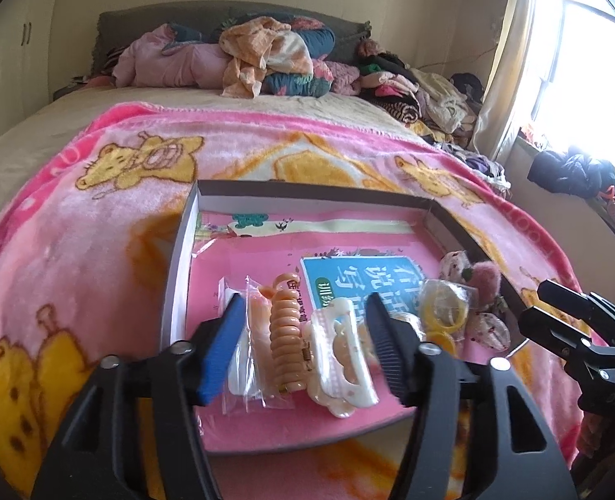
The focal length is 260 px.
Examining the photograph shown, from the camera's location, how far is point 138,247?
0.625 ft

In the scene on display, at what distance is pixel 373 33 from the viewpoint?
60.60 inches

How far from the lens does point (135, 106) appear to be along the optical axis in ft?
1.418

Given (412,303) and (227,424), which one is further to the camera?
(412,303)

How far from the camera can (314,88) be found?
0.971 m

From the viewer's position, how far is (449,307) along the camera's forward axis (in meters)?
0.177

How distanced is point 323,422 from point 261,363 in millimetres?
52

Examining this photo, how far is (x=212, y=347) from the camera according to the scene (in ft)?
0.253

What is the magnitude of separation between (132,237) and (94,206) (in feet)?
0.305

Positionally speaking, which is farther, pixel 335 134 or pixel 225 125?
pixel 335 134

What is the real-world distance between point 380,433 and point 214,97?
97.6 cm

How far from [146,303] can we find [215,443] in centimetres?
10.8

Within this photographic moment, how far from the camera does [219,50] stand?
790 mm

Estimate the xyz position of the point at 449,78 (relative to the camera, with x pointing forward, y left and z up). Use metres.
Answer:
(1.633, -1.289, 1.513)

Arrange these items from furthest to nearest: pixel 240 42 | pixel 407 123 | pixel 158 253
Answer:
pixel 407 123 → pixel 240 42 → pixel 158 253

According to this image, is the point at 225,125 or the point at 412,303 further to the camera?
the point at 225,125

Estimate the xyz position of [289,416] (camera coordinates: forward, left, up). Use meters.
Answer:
(0.123, 0.010, -0.096)

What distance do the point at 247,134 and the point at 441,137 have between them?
1550mm

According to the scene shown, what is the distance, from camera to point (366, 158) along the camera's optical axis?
0.475 meters

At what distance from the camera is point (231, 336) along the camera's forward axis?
3.77 inches

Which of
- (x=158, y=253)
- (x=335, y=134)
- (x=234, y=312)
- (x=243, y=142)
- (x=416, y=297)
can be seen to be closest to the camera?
(x=234, y=312)

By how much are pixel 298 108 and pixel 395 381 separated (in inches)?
34.60

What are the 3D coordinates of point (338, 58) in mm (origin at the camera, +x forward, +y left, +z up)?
(1477, -237, 1399)
